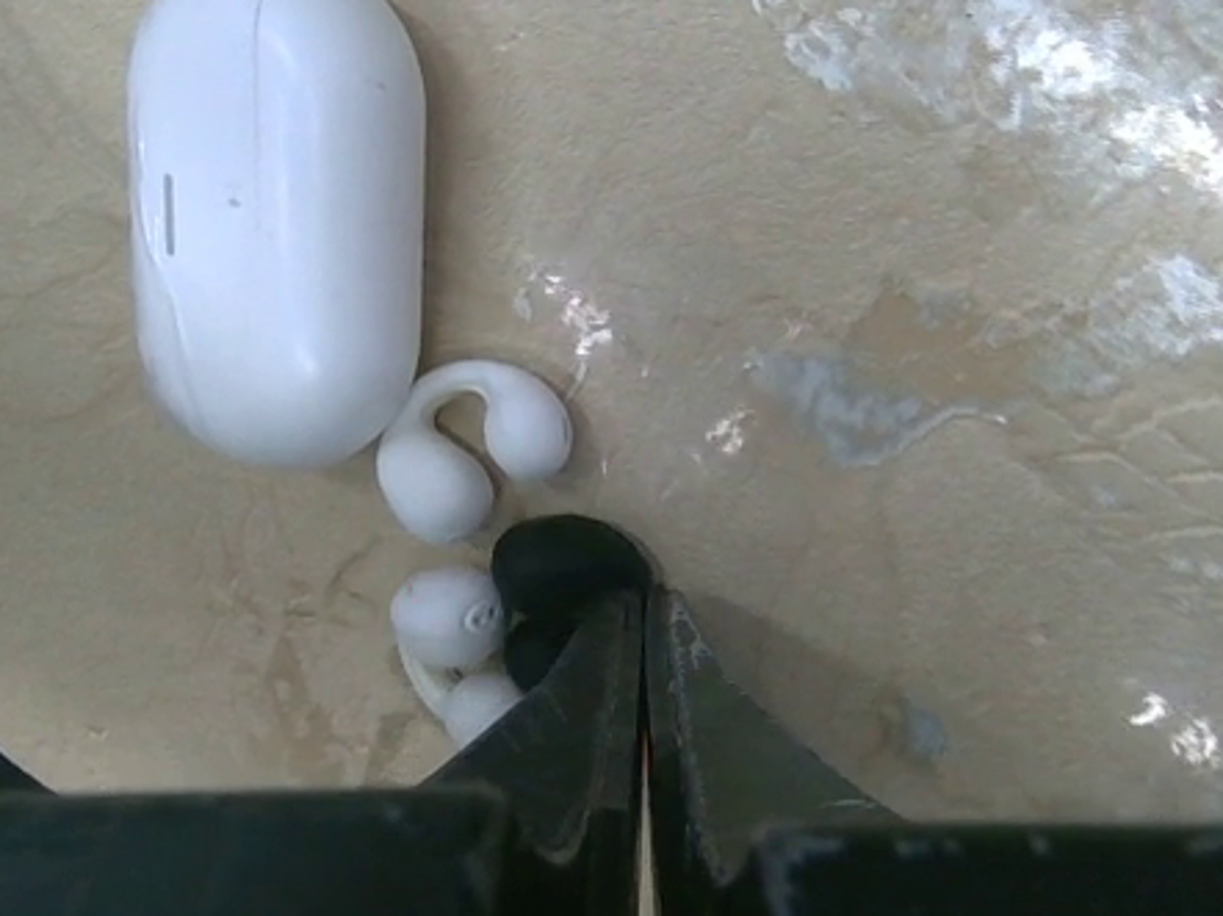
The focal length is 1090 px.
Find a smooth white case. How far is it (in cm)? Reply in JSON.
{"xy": [275, 70], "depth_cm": 12.8}
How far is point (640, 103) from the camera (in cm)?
14.1
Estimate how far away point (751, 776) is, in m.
0.083
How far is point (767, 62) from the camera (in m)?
0.136
